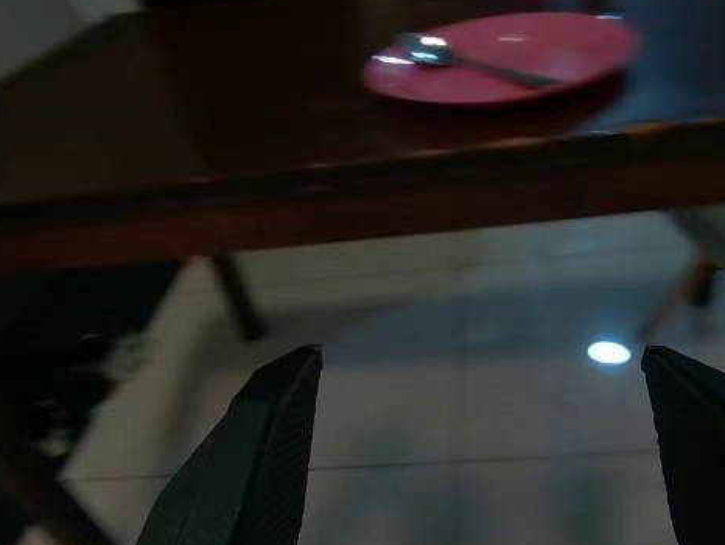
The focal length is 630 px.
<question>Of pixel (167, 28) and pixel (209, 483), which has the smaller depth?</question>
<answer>pixel (209, 483)</answer>
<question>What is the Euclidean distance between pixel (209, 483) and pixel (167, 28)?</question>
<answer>90.6 centimeters</answer>
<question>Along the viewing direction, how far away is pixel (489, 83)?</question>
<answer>47.5 centimeters</answer>
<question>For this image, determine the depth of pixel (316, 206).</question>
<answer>42.5 centimeters</answer>
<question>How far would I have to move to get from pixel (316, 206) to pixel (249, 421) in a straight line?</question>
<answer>34.8 centimeters</answer>
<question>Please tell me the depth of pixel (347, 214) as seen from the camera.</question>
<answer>42.6 centimeters</answer>
